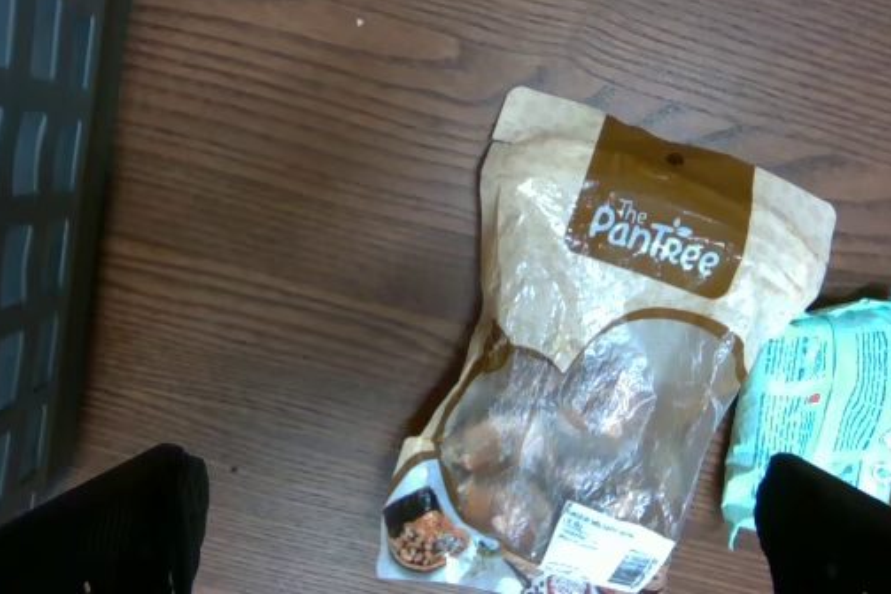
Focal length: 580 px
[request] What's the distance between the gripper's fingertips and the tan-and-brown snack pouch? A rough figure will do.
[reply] 162 millimeters.
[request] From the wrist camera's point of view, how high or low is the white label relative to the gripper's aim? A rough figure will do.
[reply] Down 144 millimeters.
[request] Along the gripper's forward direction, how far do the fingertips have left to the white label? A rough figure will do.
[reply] 100 millimeters.
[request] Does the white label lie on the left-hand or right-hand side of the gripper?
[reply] Right.
